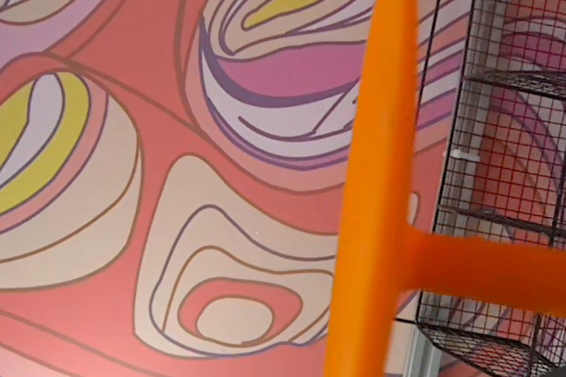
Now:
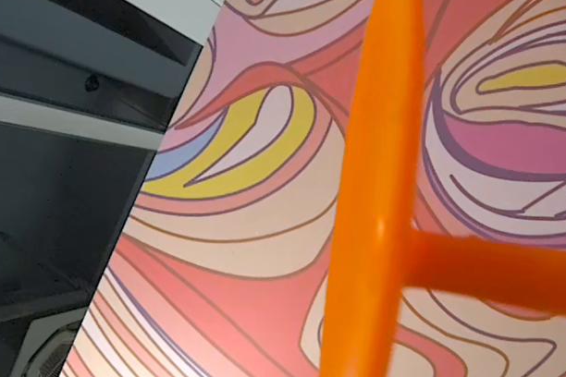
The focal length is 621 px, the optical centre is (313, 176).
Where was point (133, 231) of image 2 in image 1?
out of view
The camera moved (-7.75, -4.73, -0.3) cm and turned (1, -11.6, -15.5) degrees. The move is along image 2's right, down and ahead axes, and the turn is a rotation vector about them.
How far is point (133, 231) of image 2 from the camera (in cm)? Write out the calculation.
Match in image 1: out of view, so can't triangulate
Depth by eye ≈ 75.0 cm
